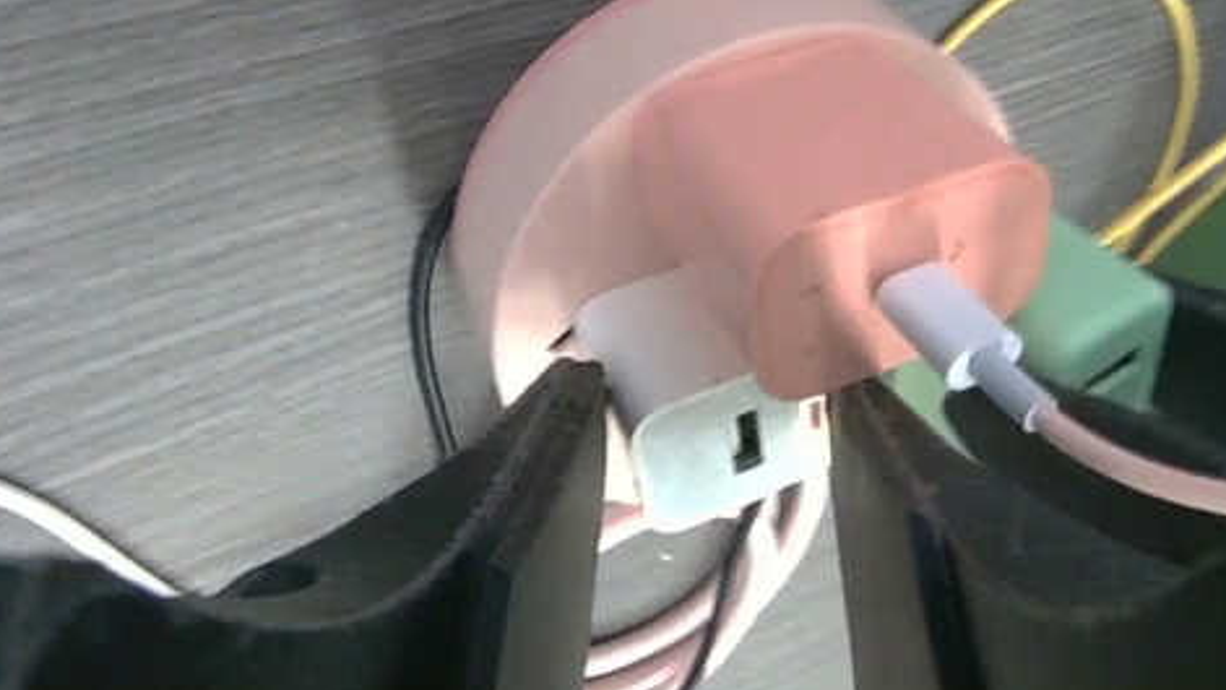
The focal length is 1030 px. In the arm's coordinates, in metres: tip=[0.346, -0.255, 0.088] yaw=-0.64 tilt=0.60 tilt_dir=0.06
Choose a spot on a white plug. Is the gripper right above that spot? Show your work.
White plug: pixel (717, 443)
Spot straight below the gripper: (715, 378)
Gap right in the image ~ -0.003 m
Gap up in the image ~ -0.006 m
Image right, in the arm's axes = (cos(yaw), sin(yaw)) = (cos(-0.64), sin(-0.64)) = (0.802, -0.597)
Image up, in the arm's axes = (-sin(yaw), cos(yaw)) = (0.597, 0.802)
Move = gap right * image right + gap up * image up = -0.003 * (0.802, -0.597) + (-0.006) * (0.597, 0.802) = (-0.006, -0.003) m
Goal = tip + move = (0.346, -0.255) + (-0.006, -0.003) = (0.340, -0.258) m
Distance to move = sqrt((-0.006)**2 + (-0.003)**2) = 0.007 m
Lined up (within 0.02 m)? 0.007 < 0.02, so yes
